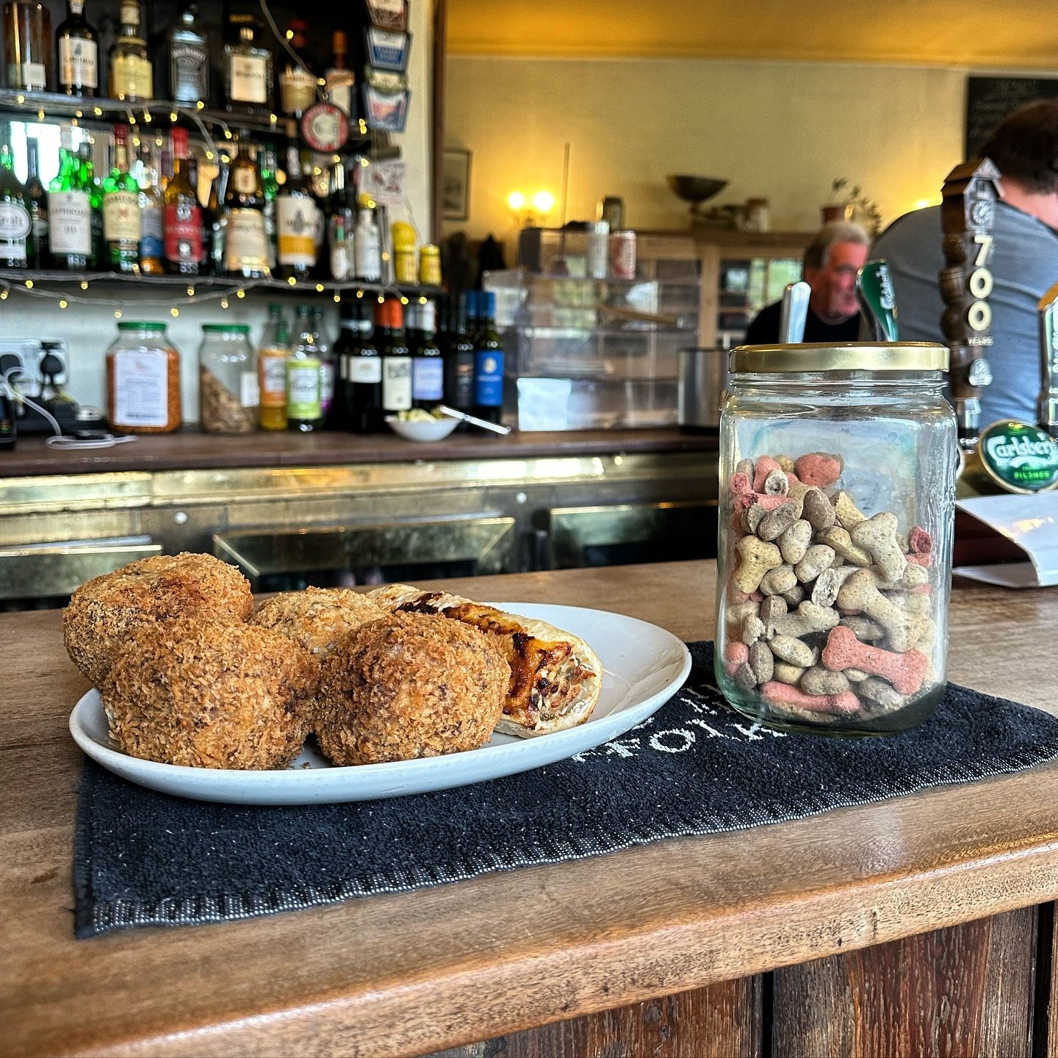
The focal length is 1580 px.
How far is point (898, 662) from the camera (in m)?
0.889
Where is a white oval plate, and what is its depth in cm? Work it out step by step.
Location: (506, 754)
Endpoints: (100, 763), (688, 670)
Span in the image = sqrt((688 - 100)**2 + (763 - 670)**2) = 595 px
Actual span ~ 30.8 cm
Depth = focal length * actual span / span in the image = 1580 * 30.8 / 595 = 81.8 cm
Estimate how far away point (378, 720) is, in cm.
79.4
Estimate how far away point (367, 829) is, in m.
0.792
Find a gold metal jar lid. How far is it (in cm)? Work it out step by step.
Location: (839, 357)
Endpoints: (729, 358), (947, 355)
Span in the image = sqrt((947 - 729)**2 + (358 - 355)**2) = 218 px
Actual span ~ 12.2 cm
Depth = focal length * actual span / span in the image = 1580 * 12.2 / 218 = 88.4 cm
